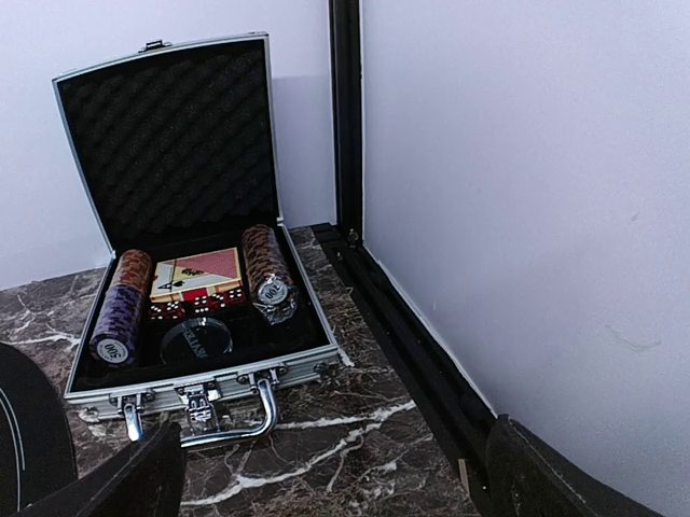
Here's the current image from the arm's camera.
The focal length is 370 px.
Prompt: If the image were cropped to keep only x < width / 2, would the red-backed card pack near (199, 275) be cut out?
Response: No

Prompt: With columns numbered from the left edge, is the column shift that would bring the red-backed card pack near (199, 275) to the centre negative or positive?
Response: Positive

Prompt: Suppose the black disc near (196, 341) gets bumped rightward in the photo. Does that move it toward the centre?
Response: Yes

